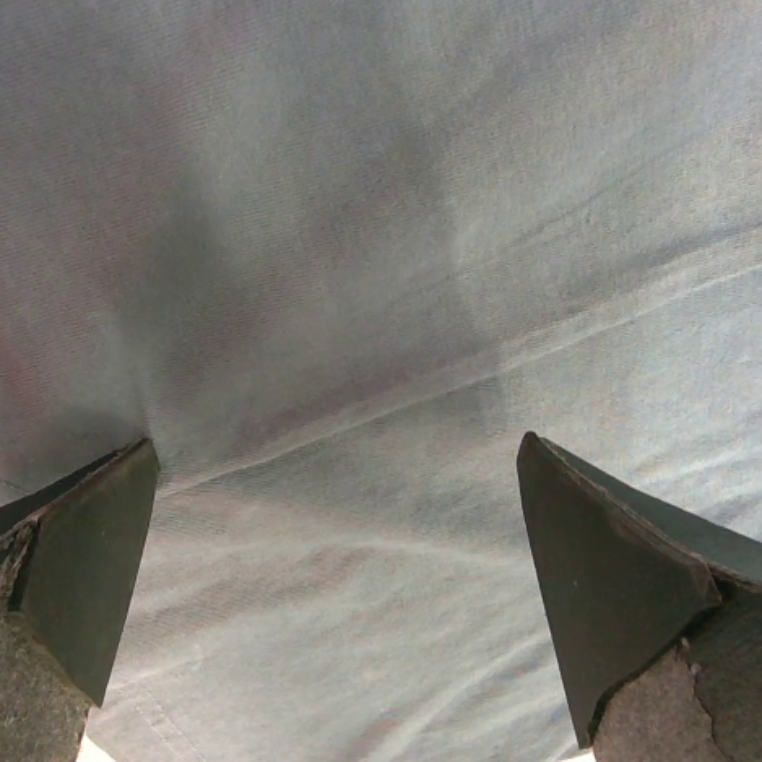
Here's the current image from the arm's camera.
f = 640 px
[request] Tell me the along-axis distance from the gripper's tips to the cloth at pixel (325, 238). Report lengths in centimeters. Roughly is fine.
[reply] 3 centimeters
